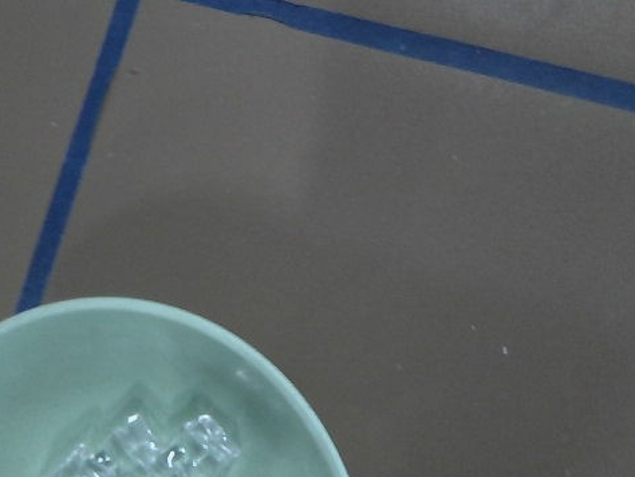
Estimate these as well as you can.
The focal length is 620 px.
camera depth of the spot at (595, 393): 22 cm
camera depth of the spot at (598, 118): 23 cm
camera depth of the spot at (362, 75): 24 cm
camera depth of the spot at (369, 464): 23 cm
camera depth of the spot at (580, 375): 22 cm
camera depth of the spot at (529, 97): 23 cm
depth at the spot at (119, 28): 25 cm
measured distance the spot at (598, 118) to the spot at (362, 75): 9 cm
